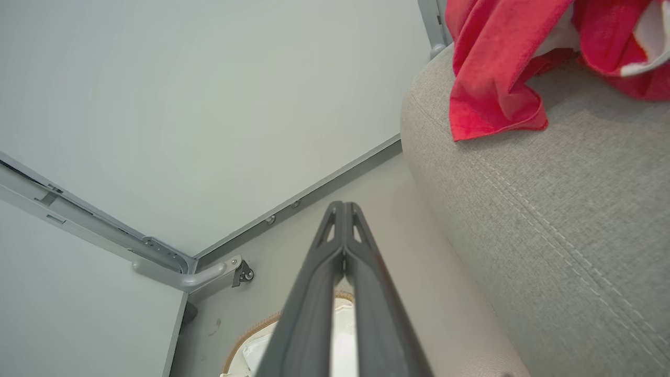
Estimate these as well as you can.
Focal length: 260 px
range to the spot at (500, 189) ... 0.198 m
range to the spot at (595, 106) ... 0.165 m
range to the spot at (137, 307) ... 0.622 m
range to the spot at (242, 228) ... 0.827 m
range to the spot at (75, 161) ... 0.588 m
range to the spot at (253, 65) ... 0.539 m
